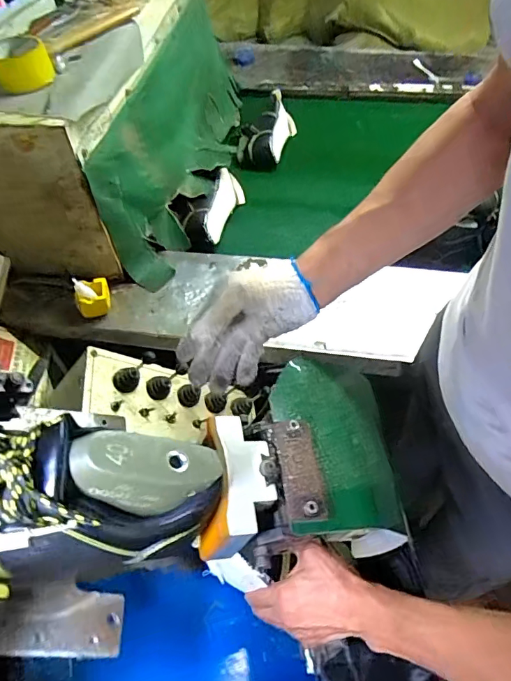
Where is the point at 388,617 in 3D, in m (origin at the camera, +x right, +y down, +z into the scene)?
(0.132, 0.274, 0.457)

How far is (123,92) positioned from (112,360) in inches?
19.86

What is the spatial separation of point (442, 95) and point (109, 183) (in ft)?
3.62

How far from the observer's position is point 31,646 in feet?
1.12

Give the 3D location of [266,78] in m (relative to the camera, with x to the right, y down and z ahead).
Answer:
(0.034, -0.817, 1.440)

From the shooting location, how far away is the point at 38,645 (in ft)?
1.13

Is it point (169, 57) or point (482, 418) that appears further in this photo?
point (169, 57)

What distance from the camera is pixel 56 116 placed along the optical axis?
710mm

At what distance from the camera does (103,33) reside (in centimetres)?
84.1

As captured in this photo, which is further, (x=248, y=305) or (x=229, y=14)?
(x=229, y=14)

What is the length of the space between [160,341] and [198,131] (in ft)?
2.00

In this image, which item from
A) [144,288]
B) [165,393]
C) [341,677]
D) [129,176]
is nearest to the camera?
[341,677]

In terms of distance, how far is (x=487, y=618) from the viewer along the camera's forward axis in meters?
0.41

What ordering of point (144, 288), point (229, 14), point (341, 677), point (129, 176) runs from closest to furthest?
point (341, 677)
point (129, 176)
point (144, 288)
point (229, 14)

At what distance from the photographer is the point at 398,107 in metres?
1.40

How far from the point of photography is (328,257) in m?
0.47

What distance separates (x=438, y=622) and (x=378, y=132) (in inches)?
51.82

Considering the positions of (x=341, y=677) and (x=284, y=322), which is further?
(x=341, y=677)

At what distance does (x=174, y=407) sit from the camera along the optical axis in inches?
31.31

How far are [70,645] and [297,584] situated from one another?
0.796 ft

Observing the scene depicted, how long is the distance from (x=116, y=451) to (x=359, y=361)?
63.2cm

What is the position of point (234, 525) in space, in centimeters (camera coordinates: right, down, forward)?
(-1.6, 14.2, 35.3)

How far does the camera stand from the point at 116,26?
2.800 feet
